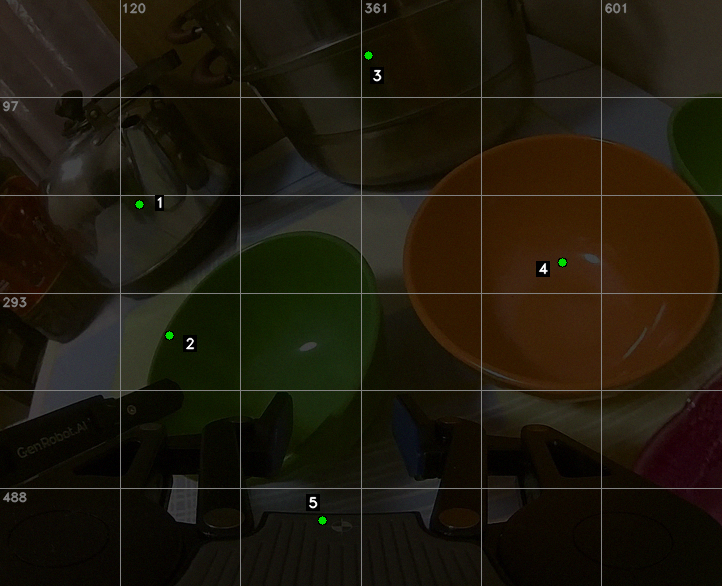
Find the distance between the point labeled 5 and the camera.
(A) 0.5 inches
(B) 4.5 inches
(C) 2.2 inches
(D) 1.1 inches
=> (C)
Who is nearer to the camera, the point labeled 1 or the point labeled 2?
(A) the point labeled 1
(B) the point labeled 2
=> (B)
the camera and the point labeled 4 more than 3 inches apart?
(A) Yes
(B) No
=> (A)
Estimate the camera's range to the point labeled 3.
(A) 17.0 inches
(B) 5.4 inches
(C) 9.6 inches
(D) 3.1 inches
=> (C)
